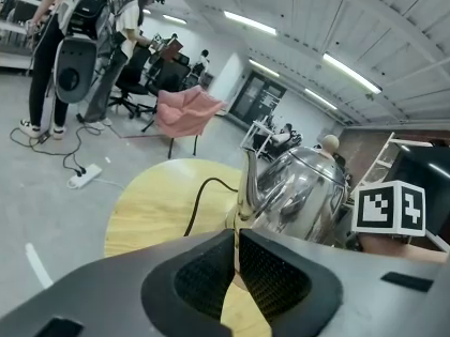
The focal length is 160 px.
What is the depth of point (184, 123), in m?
1.786
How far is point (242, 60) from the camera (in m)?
4.854
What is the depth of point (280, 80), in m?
5.008
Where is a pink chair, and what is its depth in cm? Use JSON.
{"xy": [186, 111], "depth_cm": 173.9}
